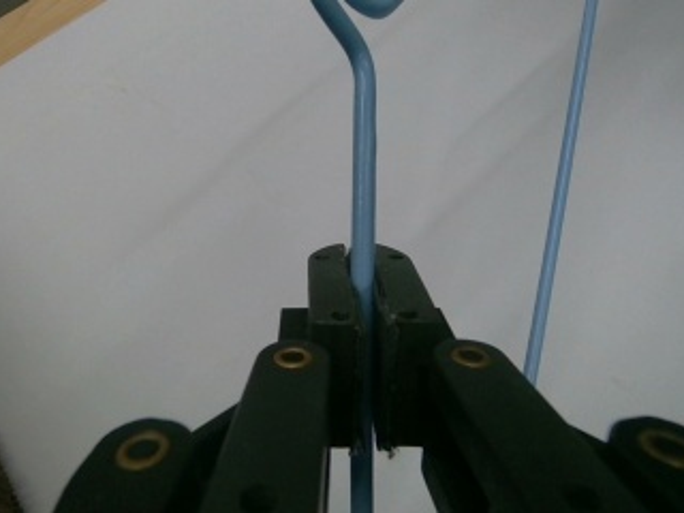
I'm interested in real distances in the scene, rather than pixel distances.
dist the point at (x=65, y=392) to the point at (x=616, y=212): 29.0cm
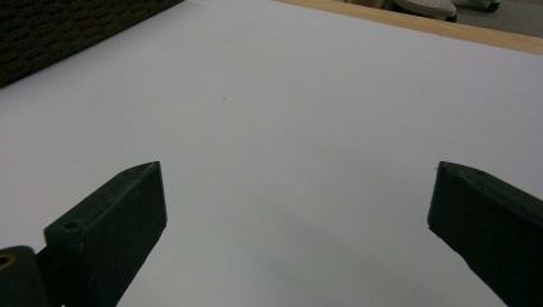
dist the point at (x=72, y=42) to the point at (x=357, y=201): 42.2cm
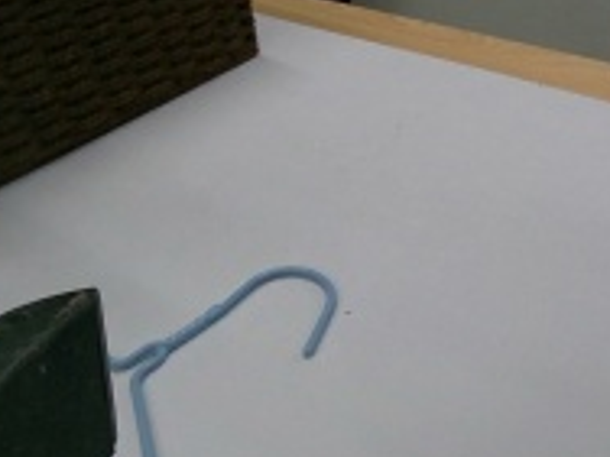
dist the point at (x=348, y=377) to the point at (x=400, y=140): 19.3cm
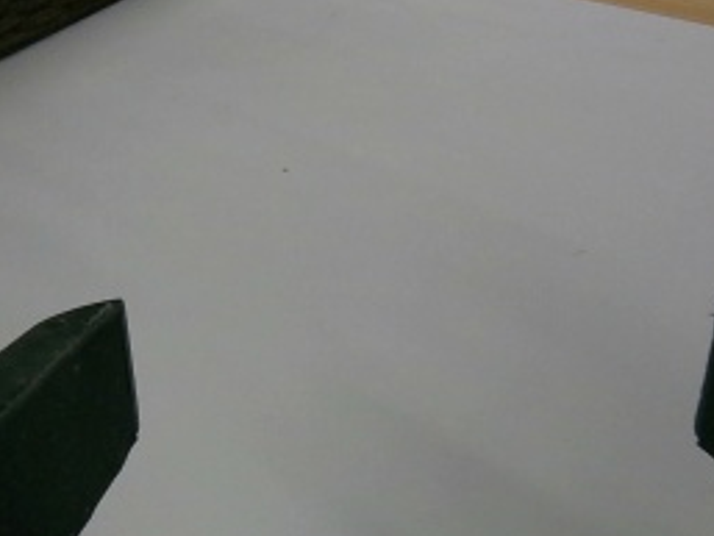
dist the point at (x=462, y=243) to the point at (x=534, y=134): 8.7cm
